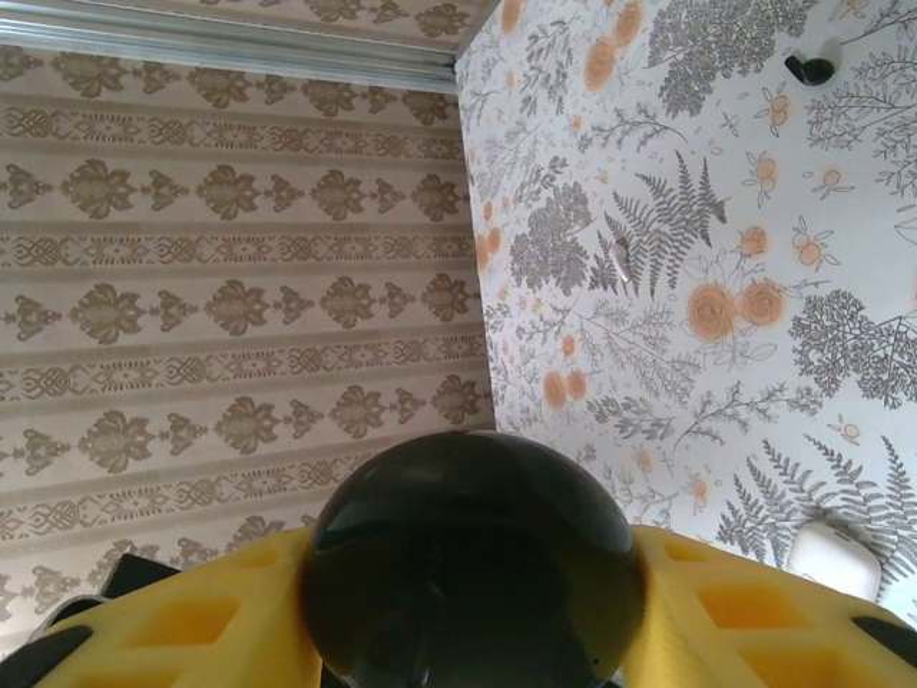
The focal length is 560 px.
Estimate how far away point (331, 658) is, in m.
0.08
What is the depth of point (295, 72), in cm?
72.1
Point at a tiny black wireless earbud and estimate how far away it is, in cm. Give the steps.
Location: (817, 70)
Edges: (790, 69), (834, 73)
Span in the image = sqrt((834 - 790)^2 + (73 - 69)^2) = 44 px
Actual span: about 2.4 cm
Distance = focal length * actual span / span in the image = 560 * 2.4 / 44 = 30.5 cm
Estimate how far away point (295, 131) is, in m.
0.72
